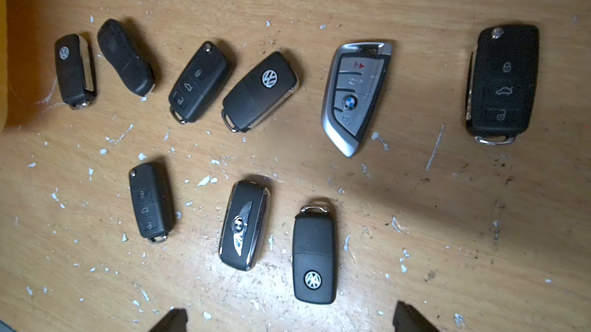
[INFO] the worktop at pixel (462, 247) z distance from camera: 172 mm.
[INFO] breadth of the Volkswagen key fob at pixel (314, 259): 32 mm.
